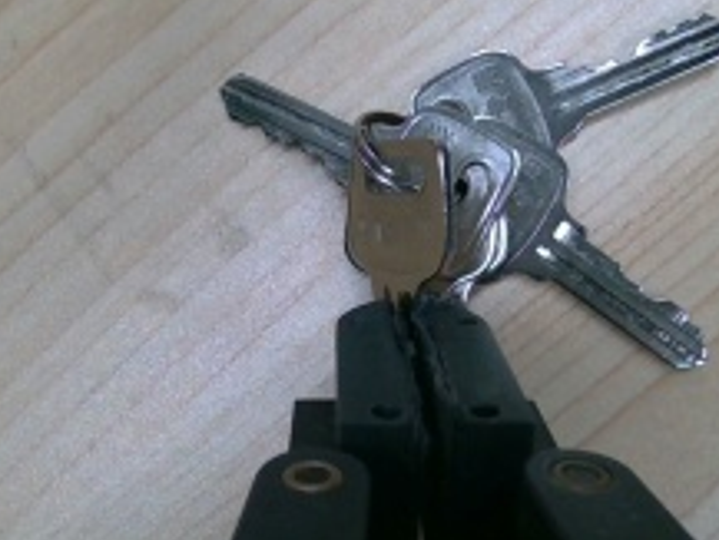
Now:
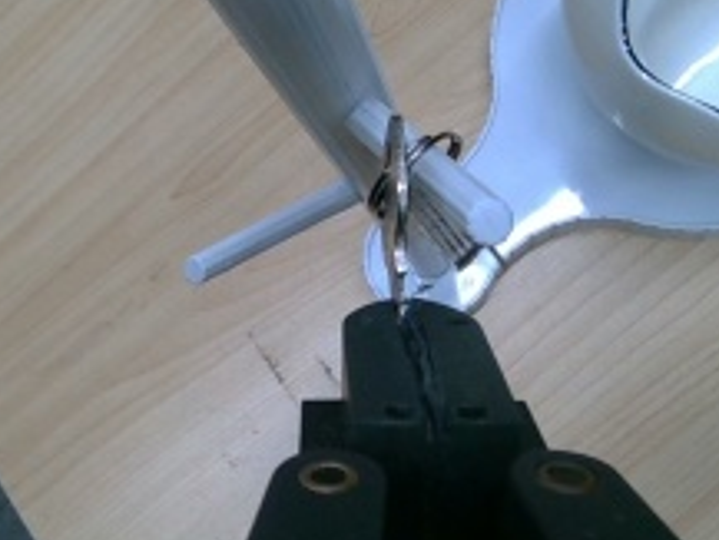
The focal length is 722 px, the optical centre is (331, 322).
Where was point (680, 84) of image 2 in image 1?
out of view
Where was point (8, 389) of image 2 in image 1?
out of view
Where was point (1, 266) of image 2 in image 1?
out of view
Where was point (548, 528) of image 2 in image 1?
on the gripper
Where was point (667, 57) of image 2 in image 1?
out of view
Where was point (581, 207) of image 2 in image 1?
out of view
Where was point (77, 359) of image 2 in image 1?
out of view
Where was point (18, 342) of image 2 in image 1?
out of view
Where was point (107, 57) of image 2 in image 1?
out of view
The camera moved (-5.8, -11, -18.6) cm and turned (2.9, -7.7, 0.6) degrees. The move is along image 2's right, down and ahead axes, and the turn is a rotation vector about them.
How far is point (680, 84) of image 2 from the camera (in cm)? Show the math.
Same point in image 1: out of view, so can't triangulate
Estimated depth ≈ 29.6 cm
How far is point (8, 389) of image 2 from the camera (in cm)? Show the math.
Same point in image 1: out of view, so can't triangulate
Estimated depth ≈ 37.0 cm
